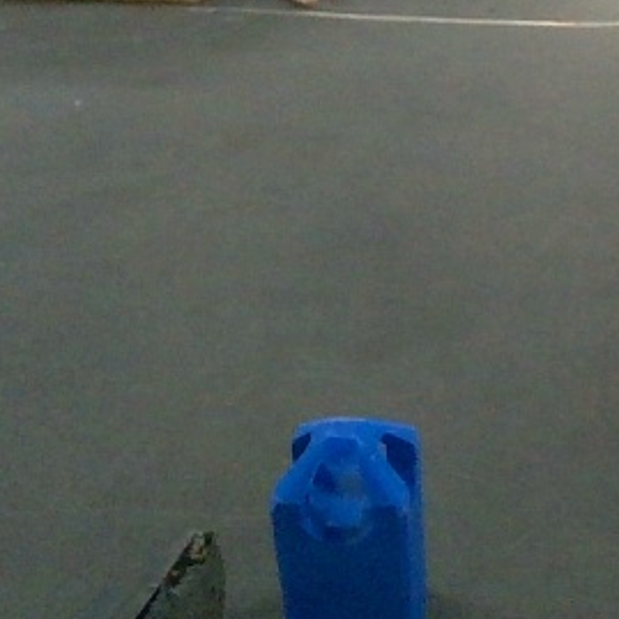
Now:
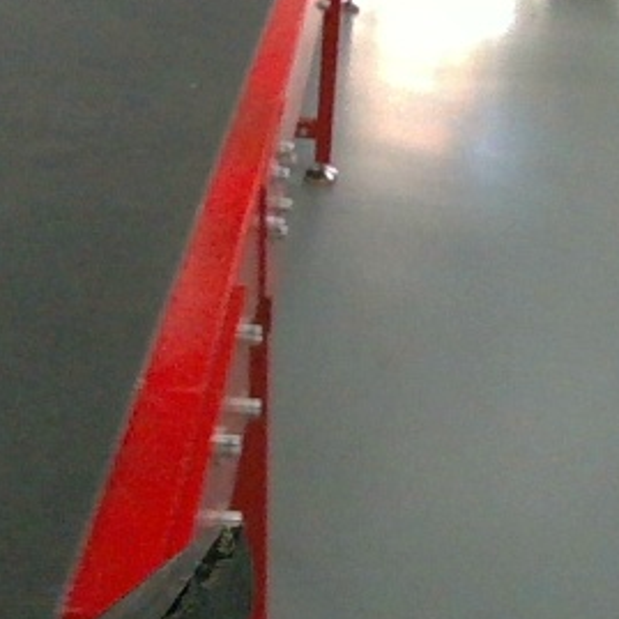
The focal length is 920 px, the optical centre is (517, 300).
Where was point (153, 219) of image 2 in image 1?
out of view
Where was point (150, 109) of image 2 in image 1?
out of view
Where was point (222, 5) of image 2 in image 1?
out of view
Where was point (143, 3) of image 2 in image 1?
[577, 137]
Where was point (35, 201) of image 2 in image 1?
[606, 329]
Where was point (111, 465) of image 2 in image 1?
out of view
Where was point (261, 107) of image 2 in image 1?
out of view
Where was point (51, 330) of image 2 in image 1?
out of view
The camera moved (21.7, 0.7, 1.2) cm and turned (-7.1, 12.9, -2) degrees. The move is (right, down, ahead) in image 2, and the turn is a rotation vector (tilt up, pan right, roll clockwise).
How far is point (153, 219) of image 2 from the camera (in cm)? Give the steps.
Match in image 1: out of view, so can't triangulate
Estimated depth ≈ 54.9 cm
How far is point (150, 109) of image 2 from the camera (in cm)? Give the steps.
Match in image 1: out of view, so can't triangulate
Estimated depth ≈ 67.3 cm
